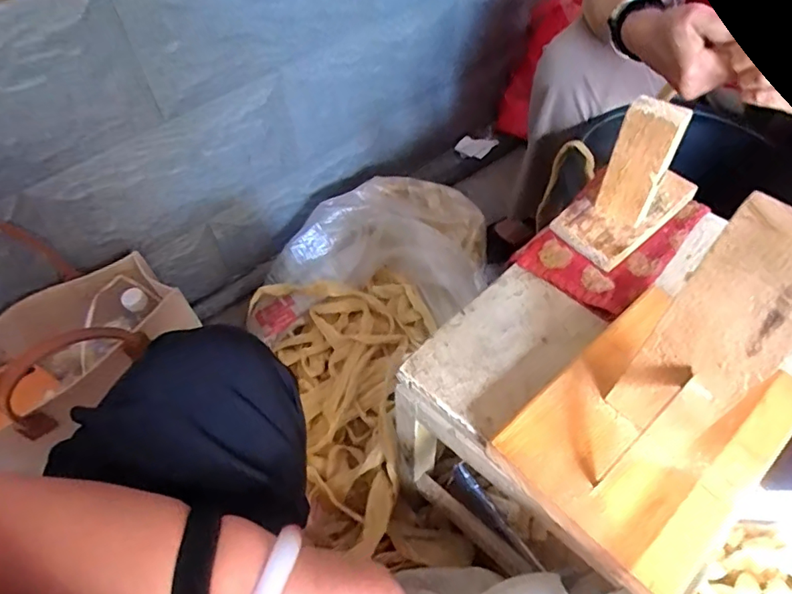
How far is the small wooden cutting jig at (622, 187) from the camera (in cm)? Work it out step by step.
Opposite edges: (691, 109), (589, 260)
Physical size ~ 16.3 cm
Size in the image = sqrt((691 - 589)**2 + (260 - 109)**2) = 182 px
Focal length ~ 520 px
Depth = focal length * physical size / size in the image = 520 * 16.3 / 182 = 46.6 cm
